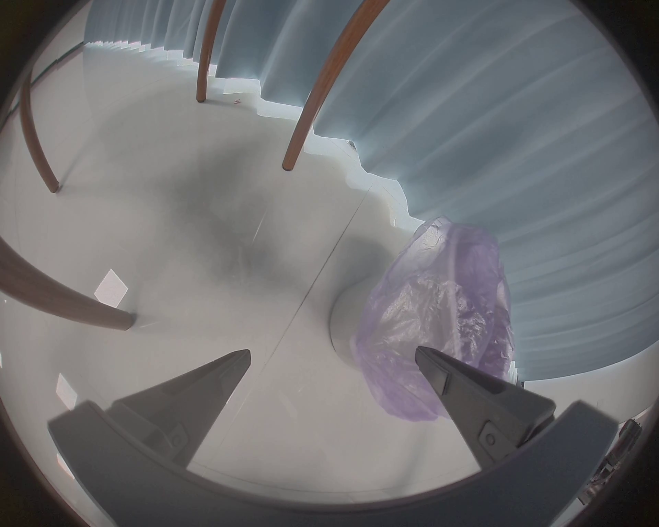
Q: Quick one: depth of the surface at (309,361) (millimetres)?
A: Its depth is about 283 mm.
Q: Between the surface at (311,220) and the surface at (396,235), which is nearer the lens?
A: The surface at (311,220) is nearer.
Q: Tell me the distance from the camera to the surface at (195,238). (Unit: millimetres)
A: Somewhere near 243 mm.
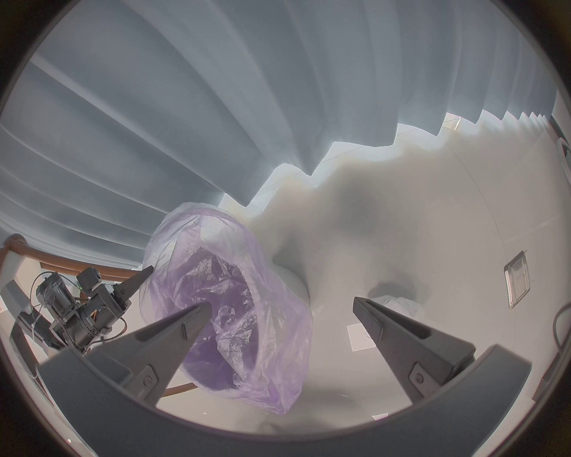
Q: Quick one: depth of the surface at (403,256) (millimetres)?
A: Its depth is about 281 mm.
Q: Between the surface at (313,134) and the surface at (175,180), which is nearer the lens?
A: The surface at (313,134) is nearer.
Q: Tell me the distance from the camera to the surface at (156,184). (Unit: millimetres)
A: Somewhere near 329 mm.
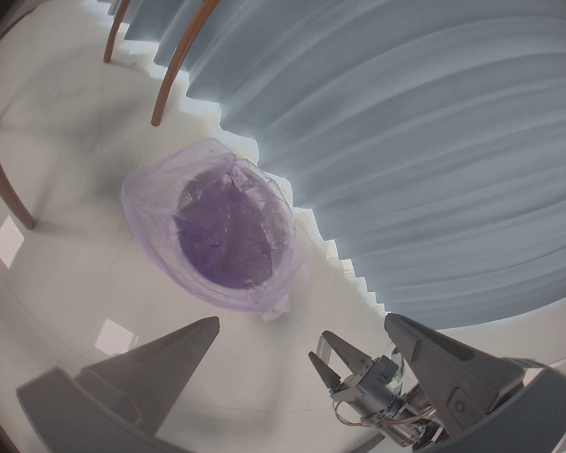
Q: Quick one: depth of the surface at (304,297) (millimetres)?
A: Its depth is about 703 mm.
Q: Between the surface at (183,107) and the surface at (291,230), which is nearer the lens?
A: The surface at (291,230) is nearer.
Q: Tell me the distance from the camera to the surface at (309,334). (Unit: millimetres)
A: Somewhere near 663 mm.
